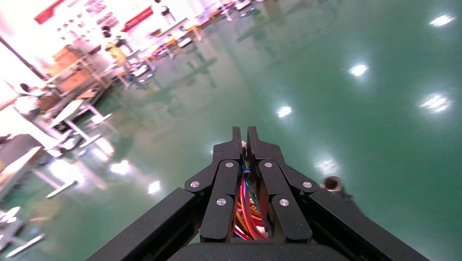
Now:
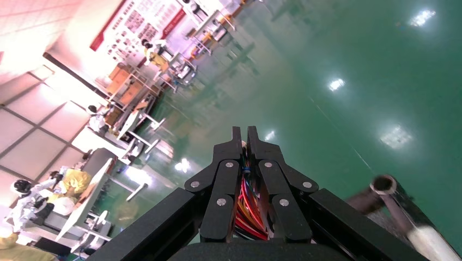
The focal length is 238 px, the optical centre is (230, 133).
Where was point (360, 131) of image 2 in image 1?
[300, 154]
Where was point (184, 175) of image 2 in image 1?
[122, 178]
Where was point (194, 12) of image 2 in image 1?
[163, 14]
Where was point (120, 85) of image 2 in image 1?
[64, 68]
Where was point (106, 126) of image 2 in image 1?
[38, 110]
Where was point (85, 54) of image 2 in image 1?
[26, 24]
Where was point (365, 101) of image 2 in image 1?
[308, 129]
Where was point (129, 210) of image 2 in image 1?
[47, 209]
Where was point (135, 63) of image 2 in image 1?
[87, 50]
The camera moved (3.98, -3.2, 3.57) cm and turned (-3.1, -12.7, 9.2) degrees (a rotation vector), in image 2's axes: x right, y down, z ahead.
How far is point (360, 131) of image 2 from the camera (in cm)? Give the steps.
In image 1: (300, 154)
Lens distortion: small
Without the rotation = (300, 154) rotated by (3.1, 12.7, -9.2) degrees = (364, 125)
Disparity in y = 125 − 131 = -6 px, too small to triangulate
Depth by eye ≈ 149.5 cm
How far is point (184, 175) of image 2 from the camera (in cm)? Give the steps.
In image 1: (122, 178)
Lens distortion: small
Without the rotation = (122, 178) rotated by (3.1, 12.7, -9.2) degrees = (188, 174)
Disparity in x = 188 − 184 = 4 px, too small to triangulate
Depth by eye ≈ 296.2 cm
